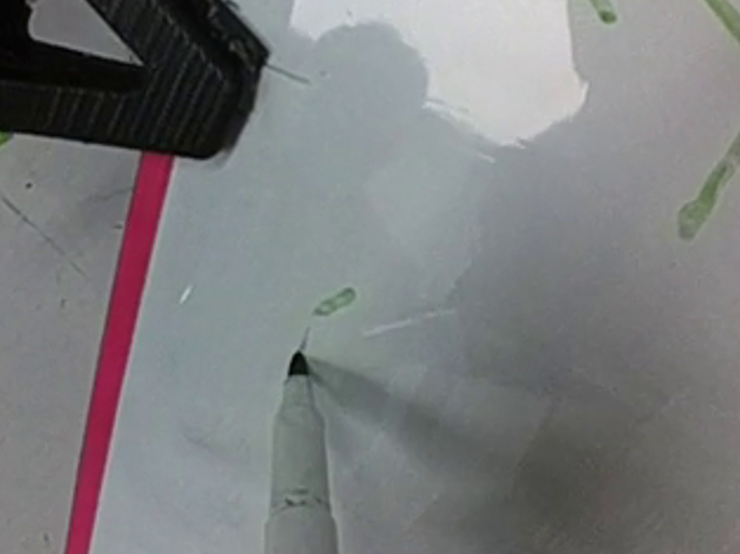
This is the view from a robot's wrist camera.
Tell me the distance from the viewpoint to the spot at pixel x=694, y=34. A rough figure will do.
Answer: 10 cm
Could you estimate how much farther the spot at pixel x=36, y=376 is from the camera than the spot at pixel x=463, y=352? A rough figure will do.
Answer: 14 cm
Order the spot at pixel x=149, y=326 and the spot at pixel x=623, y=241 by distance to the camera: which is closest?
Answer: The spot at pixel x=623, y=241
